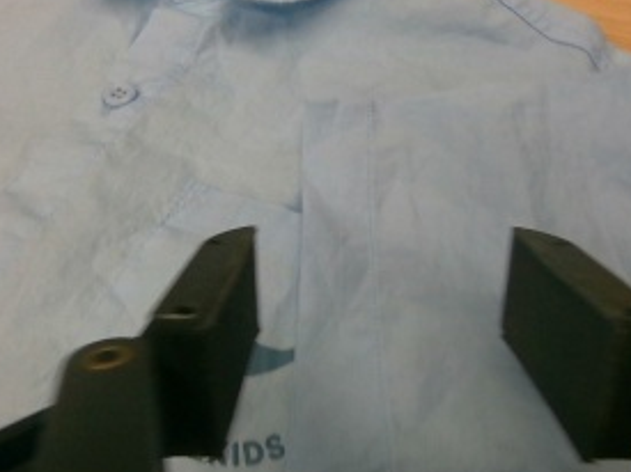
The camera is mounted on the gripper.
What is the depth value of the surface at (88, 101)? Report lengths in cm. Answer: Estimated at 19.3 cm.
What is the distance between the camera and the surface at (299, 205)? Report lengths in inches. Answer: Somewhere near 6.0 in.
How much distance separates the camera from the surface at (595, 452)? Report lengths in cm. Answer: I'd estimate 7.1 cm.
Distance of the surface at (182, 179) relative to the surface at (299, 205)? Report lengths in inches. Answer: Roughly 1.7 in.
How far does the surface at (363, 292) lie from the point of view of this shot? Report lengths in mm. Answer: About 127 mm from the camera.
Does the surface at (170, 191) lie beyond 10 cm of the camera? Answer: yep
